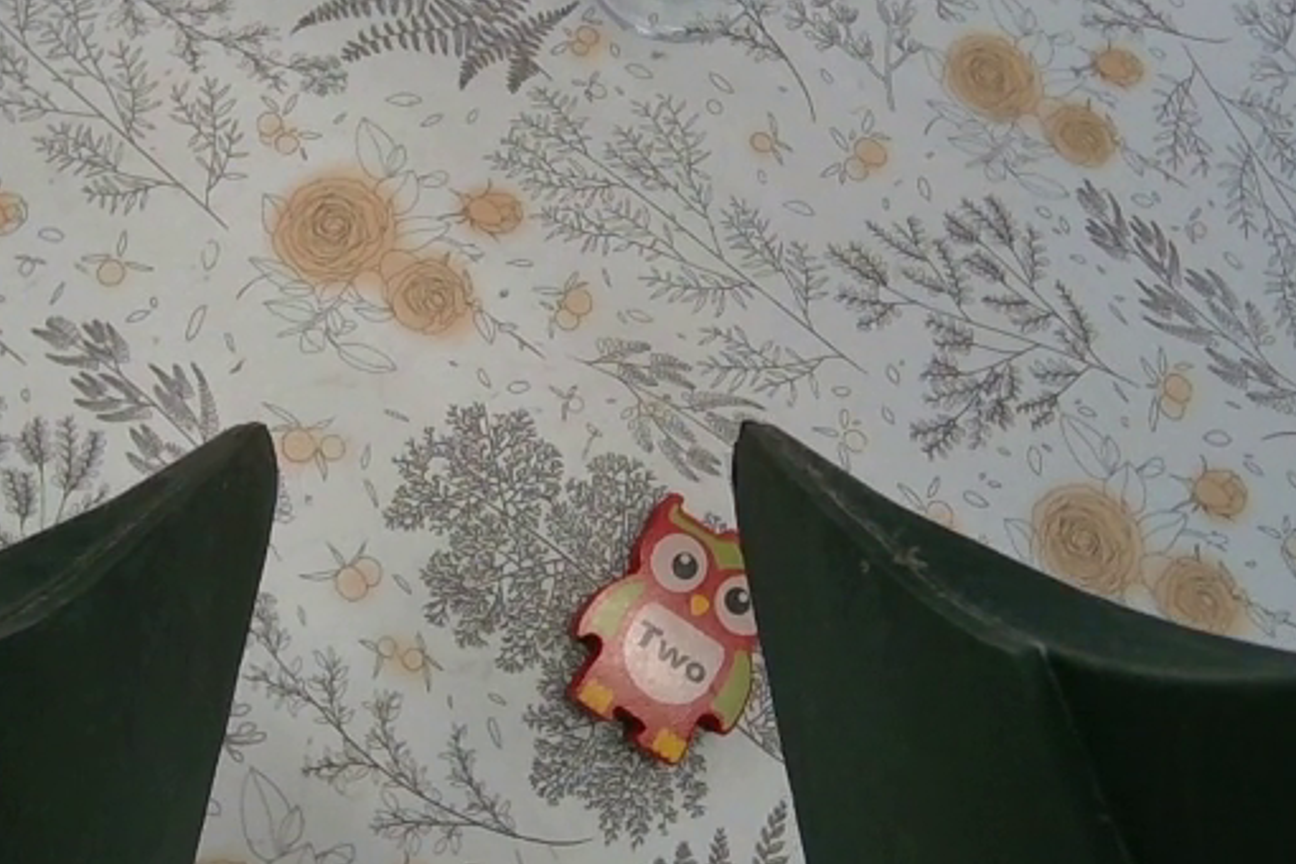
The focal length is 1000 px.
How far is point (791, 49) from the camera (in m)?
0.391
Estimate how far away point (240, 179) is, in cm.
35.5
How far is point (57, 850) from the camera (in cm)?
8.0
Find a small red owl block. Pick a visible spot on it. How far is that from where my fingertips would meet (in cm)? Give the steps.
Where the fingertips would meet: at (502, 450), depth: about 14.9 cm
Small red owl block: at (672, 634), depth: about 29.9 cm
Ahead = object depth - fingertip depth = 29.9 - 14.9 = 15.0 cm
Right of the fingertips: about 4.9 cm
Down from the fingertips: about 7.4 cm
Distance = sqrt(ahead^2 + right^2 + down^2) = sqrt(15.0^2 + 4.9^2 + 7.4^2) = 17.4 cm
